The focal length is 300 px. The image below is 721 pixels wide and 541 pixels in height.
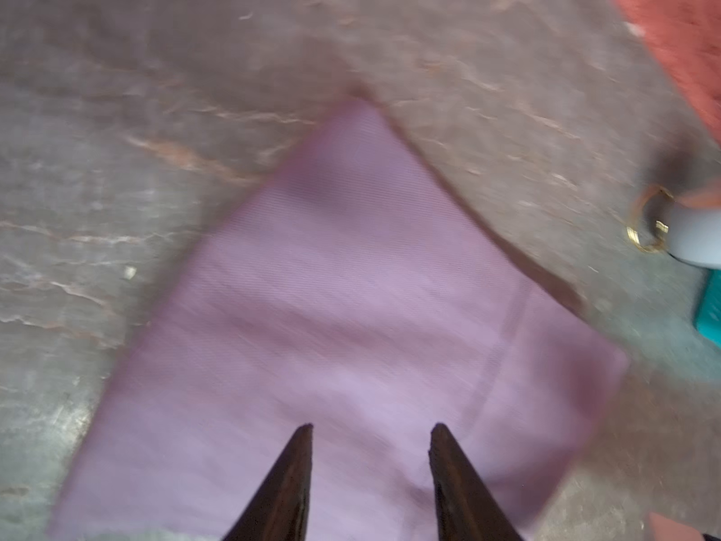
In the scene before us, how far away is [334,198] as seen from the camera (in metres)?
0.203

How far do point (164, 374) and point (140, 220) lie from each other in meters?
0.082

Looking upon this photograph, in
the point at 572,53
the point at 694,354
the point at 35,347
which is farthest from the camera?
the point at 694,354

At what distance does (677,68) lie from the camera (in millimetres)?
322

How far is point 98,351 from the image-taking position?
0.170 metres

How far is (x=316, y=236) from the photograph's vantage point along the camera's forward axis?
20.1cm

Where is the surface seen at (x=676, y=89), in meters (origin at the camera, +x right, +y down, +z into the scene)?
(0.351, -0.189, 0.321)

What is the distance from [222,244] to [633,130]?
40.1 centimetres

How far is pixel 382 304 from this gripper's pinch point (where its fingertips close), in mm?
124

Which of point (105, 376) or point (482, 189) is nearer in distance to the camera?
point (105, 376)

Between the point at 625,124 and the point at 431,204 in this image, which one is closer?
the point at 431,204

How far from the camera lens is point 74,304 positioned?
6.48 inches

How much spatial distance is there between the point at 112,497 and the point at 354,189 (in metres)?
0.219

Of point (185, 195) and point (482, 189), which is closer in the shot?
point (185, 195)

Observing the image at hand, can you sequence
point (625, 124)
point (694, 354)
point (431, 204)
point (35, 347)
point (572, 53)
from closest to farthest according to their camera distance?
point (35, 347) < point (431, 204) < point (572, 53) < point (625, 124) < point (694, 354)

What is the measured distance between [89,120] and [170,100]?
3.9 cm

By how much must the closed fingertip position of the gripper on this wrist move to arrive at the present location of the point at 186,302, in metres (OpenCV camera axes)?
(-0.105, -0.032, 0.085)

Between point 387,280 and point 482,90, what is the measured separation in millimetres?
162

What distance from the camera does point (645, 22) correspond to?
298 mm

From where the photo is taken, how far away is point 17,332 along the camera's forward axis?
158 mm

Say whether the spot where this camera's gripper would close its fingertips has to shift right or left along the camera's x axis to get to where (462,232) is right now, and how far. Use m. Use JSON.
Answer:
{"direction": "right", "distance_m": 0.078}

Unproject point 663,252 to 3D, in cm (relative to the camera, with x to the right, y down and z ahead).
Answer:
(35.1, -1.9, 33.5)

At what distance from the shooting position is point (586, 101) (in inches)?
10.85

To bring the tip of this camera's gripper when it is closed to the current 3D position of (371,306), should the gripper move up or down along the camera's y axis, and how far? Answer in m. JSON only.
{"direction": "up", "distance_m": 0.026}

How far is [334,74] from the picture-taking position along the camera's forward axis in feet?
0.648

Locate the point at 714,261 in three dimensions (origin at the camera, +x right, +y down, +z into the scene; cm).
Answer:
(31.6, -0.7, 25.7)

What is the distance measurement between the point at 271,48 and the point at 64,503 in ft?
0.866
